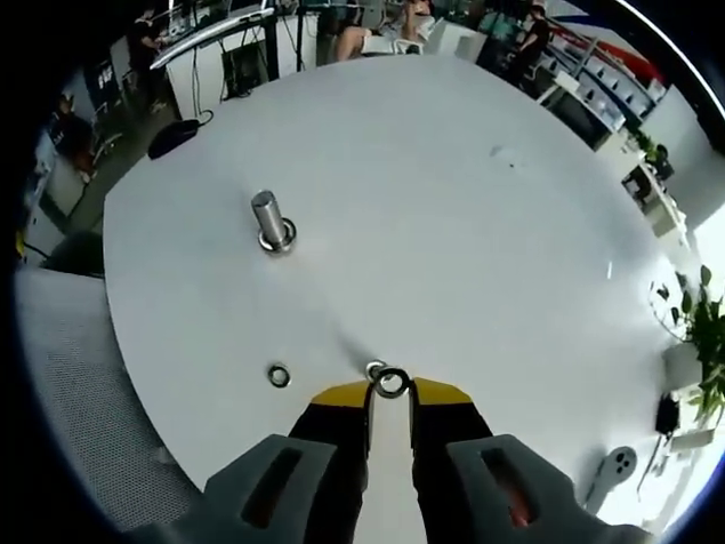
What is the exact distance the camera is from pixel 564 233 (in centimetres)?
26.8

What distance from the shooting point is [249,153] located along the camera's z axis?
27.1cm

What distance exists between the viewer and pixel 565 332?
20.5 cm

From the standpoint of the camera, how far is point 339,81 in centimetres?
37.7

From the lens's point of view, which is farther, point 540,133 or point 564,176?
point 540,133

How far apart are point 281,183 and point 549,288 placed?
1.114 feet

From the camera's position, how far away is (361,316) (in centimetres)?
20.0

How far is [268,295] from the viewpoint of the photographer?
20.0 cm

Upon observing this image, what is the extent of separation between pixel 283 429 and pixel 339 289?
0.424 ft

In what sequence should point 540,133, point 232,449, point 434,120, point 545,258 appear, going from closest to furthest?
point 232,449 → point 545,258 → point 434,120 → point 540,133

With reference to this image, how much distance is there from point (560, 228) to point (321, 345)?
0.363m

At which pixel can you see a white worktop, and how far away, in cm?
(453, 205), 25.8 cm

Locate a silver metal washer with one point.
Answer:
(392, 382)

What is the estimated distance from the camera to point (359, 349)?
0.619 feet

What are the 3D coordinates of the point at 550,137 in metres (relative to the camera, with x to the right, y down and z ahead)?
(0.478, -0.354, 0.408)

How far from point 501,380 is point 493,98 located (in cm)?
64.8

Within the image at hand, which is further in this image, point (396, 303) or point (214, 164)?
point (214, 164)

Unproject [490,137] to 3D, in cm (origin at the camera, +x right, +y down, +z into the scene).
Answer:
(22.3, -24.2, 33.9)

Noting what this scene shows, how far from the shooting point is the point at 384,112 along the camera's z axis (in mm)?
330
